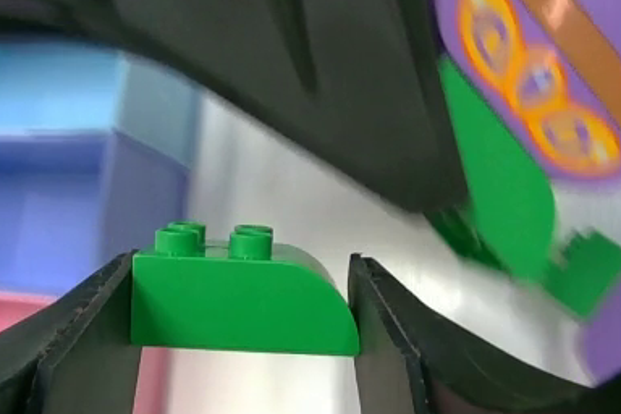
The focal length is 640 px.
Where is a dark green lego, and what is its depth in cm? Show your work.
Location: (246, 293)
Opposite edges: (133, 282), (337, 292)
Size in pixels = √((337 − 133)² + (292 − 282)²) = 204 px
True size ≈ 4.1 cm
Depth = focal length × true size ÷ size in pixels = 640 × 4.1 ÷ 204 = 12.9 cm
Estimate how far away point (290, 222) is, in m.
0.321
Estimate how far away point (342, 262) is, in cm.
30.9
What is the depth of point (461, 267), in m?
0.290
